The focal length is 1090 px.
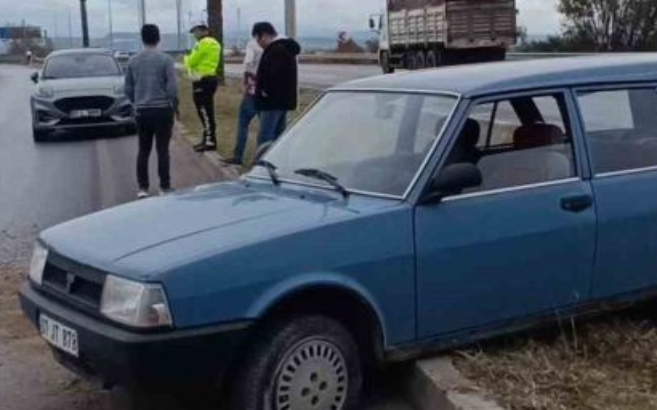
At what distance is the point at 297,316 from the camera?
4.63m

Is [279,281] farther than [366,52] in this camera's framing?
No

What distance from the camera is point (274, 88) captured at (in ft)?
37.3

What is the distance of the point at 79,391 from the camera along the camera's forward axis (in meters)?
5.58

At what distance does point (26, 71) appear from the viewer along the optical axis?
244ft

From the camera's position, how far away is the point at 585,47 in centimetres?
4796

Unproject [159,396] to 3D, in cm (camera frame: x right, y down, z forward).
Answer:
(-77, 87, 506)

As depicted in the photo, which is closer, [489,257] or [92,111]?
[489,257]

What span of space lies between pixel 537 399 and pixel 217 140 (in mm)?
12295

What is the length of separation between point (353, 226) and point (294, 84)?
22.5 feet

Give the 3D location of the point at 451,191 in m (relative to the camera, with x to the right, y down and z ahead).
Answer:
(0.55, -0.06, 4.91)

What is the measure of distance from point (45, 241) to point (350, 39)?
217 ft

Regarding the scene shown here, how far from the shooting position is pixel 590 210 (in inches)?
210

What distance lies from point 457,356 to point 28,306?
2.03 meters

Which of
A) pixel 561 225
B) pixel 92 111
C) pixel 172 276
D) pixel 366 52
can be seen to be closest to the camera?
pixel 172 276

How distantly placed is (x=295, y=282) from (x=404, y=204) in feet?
2.27

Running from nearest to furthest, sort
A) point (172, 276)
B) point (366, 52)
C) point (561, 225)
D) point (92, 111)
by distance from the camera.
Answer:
point (172, 276), point (561, 225), point (92, 111), point (366, 52)

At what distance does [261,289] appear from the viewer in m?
4.48

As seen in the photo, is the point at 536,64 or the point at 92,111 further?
the point at 92,111

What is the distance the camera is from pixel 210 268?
443cm

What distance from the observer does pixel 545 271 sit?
205 inches

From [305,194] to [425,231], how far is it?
69 centimetres

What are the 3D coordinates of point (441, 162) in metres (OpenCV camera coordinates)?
(0.52, -0.20, 5.03)
